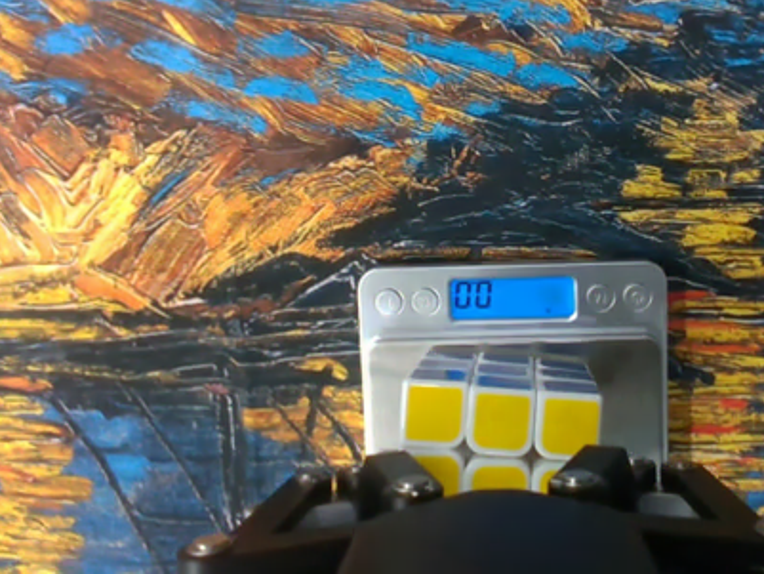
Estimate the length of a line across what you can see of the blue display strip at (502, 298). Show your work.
Physical size ≈ 4.3 cm
Edges: (450, 298), (576, 298)
Size in the image = 576 − 450 = 126 px
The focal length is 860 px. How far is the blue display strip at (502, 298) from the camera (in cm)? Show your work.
Depth = focal length × physical size ÷ size in the image = 860 × 4.3 ÷ 126 = 29.3 cm
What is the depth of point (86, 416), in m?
0.31
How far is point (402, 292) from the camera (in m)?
0.29
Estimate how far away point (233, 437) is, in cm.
31.1
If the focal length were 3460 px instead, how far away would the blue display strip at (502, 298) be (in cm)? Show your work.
Depth = focal length × physical size ÷ size in the image = 3460 × 4.3 ÷ 126 = 118.1 cm
